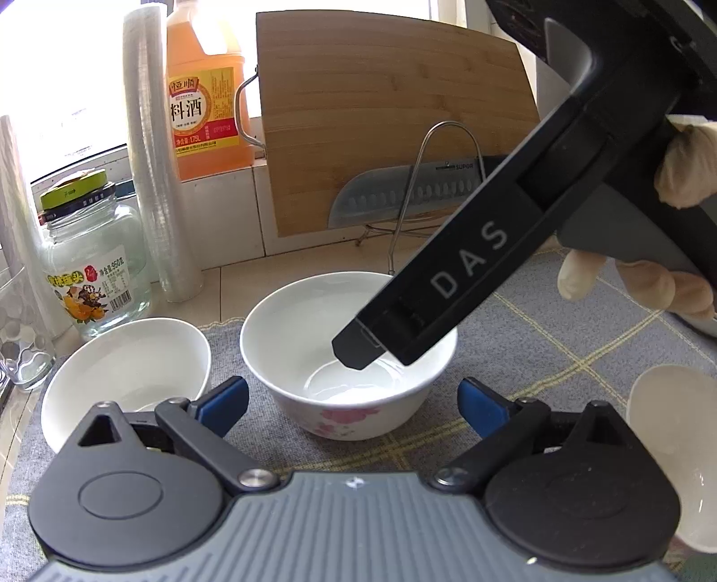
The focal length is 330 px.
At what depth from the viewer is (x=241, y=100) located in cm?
28.0

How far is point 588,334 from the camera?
0.756ft

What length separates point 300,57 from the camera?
10.31 inches

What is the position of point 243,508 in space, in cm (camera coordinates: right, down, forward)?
(-2.0, 3.8, 5.0)

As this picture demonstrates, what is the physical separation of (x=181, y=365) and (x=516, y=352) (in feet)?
0.741

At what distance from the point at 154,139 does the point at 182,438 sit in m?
0.274

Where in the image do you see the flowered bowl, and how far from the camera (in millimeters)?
(299, 354), 202 millimeters

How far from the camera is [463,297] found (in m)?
0.072

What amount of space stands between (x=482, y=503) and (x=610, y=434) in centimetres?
5.1

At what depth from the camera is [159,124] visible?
23.0cm

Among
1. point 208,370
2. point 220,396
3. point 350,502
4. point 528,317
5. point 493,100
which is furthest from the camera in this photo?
point 493,100

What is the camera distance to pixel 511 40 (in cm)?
39.2

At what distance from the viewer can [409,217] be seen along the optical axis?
31.8 cm

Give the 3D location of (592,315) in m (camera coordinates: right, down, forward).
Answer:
(0.219, 0.014, 0.252)

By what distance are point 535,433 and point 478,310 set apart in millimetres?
200

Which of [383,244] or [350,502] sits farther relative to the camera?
[383,244]

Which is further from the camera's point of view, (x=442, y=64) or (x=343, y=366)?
(x=442, y=64)

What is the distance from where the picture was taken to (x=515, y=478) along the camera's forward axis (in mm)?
55
